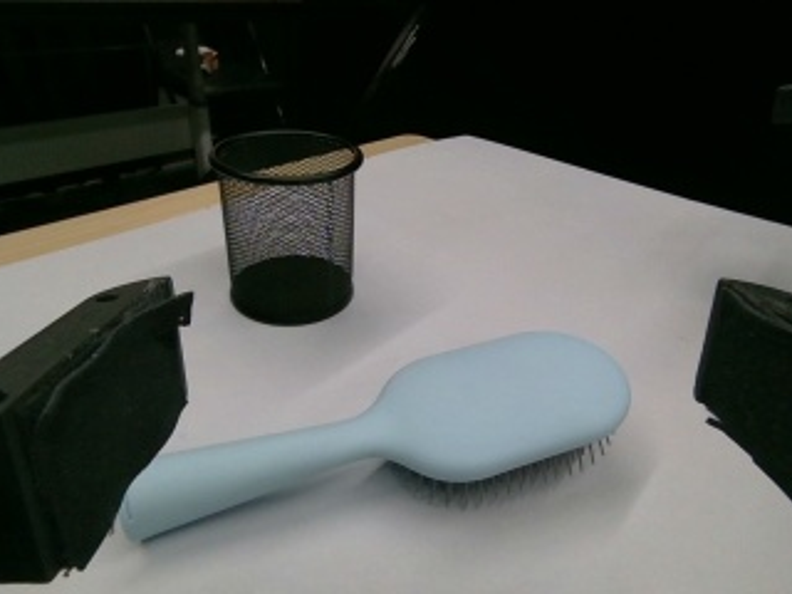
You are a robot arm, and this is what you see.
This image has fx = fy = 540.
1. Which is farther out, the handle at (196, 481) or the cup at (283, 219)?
The cup is further away.
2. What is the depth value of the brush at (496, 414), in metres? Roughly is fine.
Depth: 0.23 metres.
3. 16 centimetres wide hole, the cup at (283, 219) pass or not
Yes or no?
Yes
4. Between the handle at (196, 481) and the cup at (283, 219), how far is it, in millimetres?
Roughly 150 millimetres.
